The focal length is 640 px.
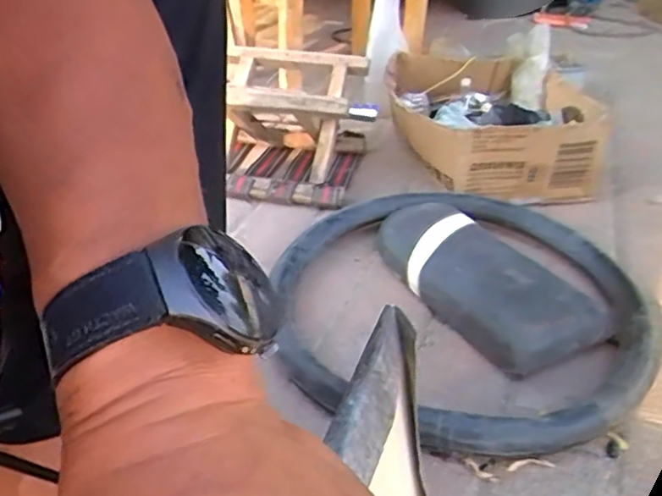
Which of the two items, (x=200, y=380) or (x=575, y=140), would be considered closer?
(x=200, y=380)

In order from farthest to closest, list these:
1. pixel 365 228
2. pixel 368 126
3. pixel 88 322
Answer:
pixel 368 126
pixel 365 228
pixel 88 322

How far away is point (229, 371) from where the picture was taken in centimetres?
20.3

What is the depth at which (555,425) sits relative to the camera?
0.55 meters

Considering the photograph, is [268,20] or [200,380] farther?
[268,20]

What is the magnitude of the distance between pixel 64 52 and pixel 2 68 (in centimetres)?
2.1

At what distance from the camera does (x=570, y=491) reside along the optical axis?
1.752 feet

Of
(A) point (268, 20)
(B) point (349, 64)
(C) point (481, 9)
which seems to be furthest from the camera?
(A) point (268, 20)

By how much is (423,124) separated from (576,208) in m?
0.26

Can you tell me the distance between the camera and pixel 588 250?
2.611ft

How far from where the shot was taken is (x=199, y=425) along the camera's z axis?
18.5 cm

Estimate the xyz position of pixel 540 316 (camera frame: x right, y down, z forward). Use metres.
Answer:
(0.219, 0.071, 0.664)

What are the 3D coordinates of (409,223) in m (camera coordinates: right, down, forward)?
(0.104, -0.032, 0.845)

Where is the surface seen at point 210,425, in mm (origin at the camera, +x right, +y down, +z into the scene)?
(-35, 52, 187)

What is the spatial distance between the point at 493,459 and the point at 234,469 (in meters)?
0.43

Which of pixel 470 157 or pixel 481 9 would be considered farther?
pixel 481 9

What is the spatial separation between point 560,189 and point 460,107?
0.21 meters

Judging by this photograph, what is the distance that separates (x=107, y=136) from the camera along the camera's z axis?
21.5 centimetres

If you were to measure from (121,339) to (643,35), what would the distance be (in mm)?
2049

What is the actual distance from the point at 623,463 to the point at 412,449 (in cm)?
33.4

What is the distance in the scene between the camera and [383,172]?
1070mm

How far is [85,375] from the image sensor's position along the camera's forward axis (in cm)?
18.6

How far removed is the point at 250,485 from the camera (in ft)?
0.56
